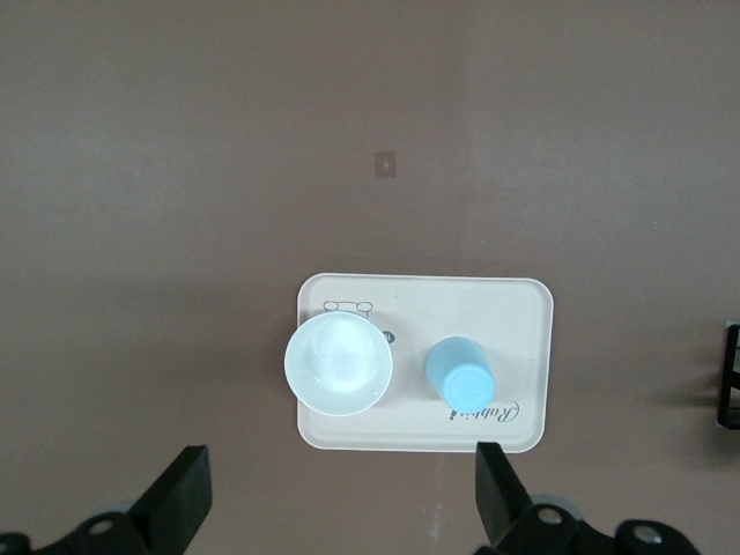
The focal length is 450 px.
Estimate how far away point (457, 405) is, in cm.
47.2
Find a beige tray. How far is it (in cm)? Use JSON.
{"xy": [509, 303], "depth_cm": 54.3}
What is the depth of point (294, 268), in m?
0.54
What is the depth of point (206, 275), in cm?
54.1
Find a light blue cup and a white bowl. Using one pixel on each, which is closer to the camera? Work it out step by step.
Light blue cup: pixel (461, 372), depth ≈ 46.8 cm
White bowl: pixel (338, 364), depth ≈ 53.8 cm
Comparison: 46.8 < 53.8
Answer: light blue cup
